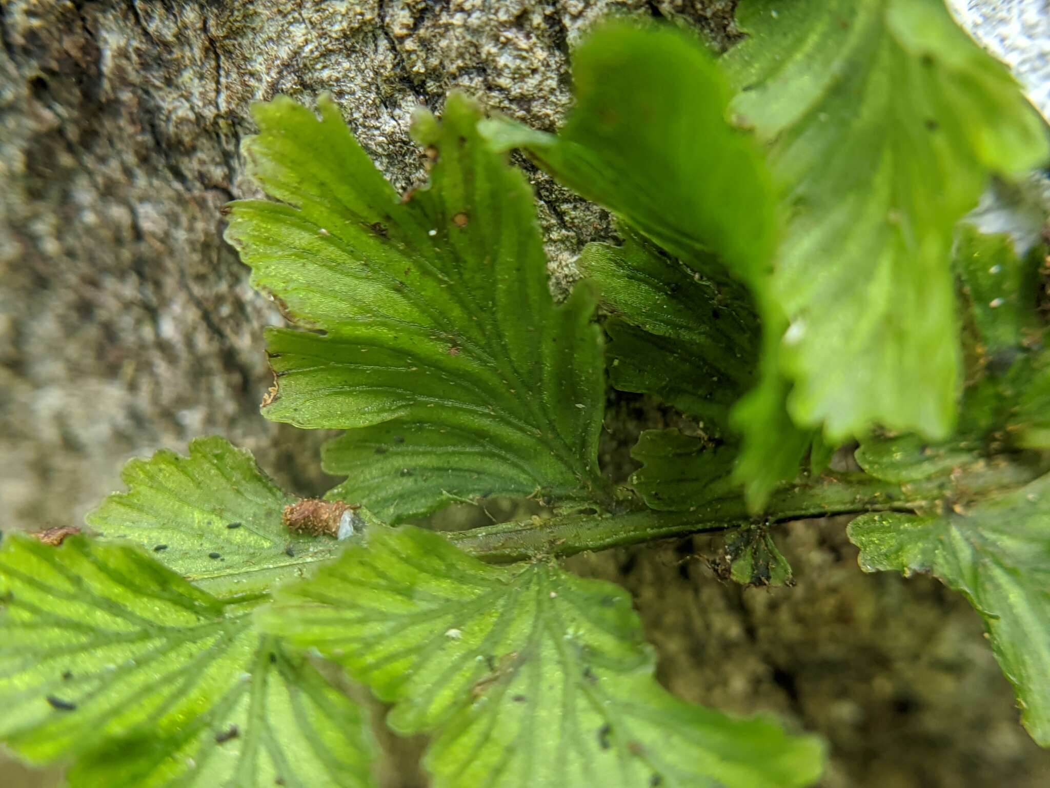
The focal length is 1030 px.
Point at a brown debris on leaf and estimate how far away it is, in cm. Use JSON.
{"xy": [315, 516], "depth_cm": 4.4}
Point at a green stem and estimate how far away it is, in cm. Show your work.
Pixel: (731, 513)
Opposite edges: (458, 546), (1033, 475)
Span in the image = sqrt((1033 - 458)^2 + (546 - 475)^2) = 579 px
Actual span ≈ 2.4 cm
Distance from the camera = focal length * actual span / span in the image = 1030 * 2.4 / 579 = 4.3 cm
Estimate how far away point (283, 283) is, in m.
0.040
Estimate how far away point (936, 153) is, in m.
0.031
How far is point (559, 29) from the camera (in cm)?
4.3
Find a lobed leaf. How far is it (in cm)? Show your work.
Pixel: (419, 317)
Opposite edges: (274, 103), (551, 497)
Span in the image = sqrt((551 - 274)^2 + (497 - 103)^2) = 482 px
Actual span ≈ 1.9 cm
Distance from the camera = focal length * actual span / span in the image = 1030 * 1.9 / 482 = 4.1 cm
